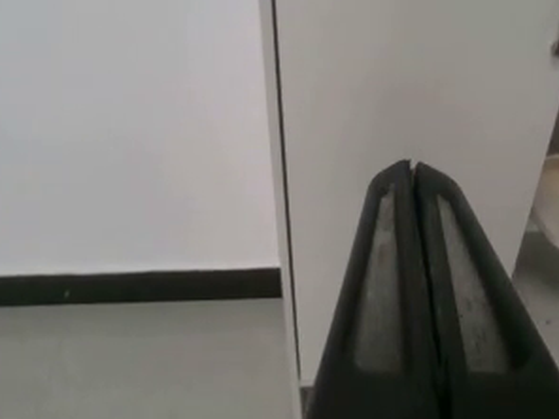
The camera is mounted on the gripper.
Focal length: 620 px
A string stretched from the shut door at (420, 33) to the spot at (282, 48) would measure 12 cm.
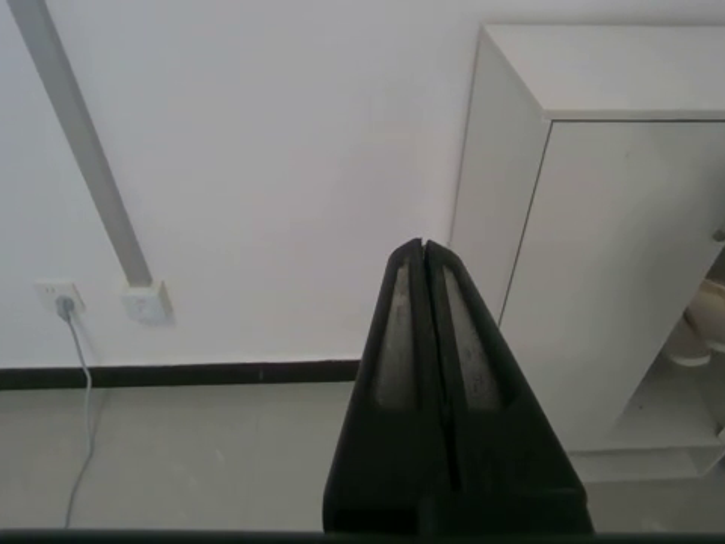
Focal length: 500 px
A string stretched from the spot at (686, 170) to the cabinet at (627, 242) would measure 10 cm.
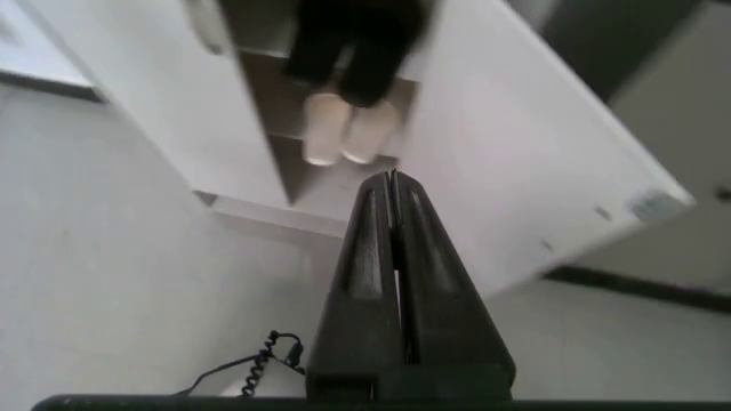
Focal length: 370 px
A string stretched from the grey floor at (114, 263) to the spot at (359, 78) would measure 99 cm.
